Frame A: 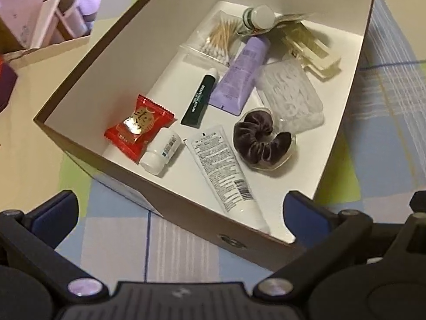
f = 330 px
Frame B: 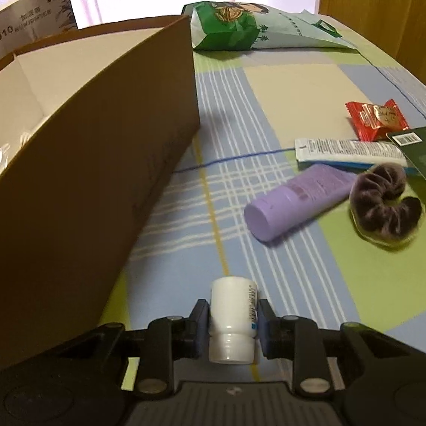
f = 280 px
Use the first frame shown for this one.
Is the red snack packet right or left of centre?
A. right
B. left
B. left
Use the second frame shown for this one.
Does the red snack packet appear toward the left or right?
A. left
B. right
B. right
